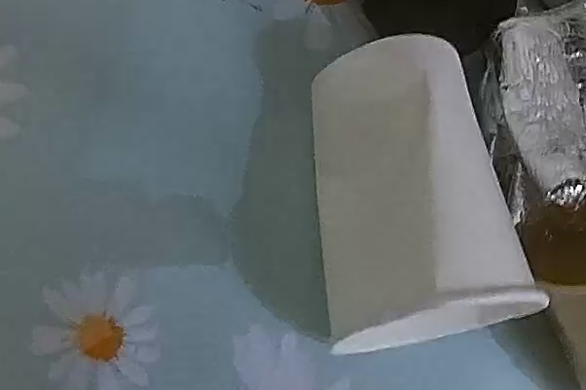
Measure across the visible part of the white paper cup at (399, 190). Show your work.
Real span: about 5.6 cm
Endpoints: (319, 211), (491, 167)
Apparent span = sqrt((491 - 319)^2 + (211 - 167)^2) = 178 px
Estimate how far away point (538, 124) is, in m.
0.208
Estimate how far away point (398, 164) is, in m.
0.170
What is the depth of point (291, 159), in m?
0.213
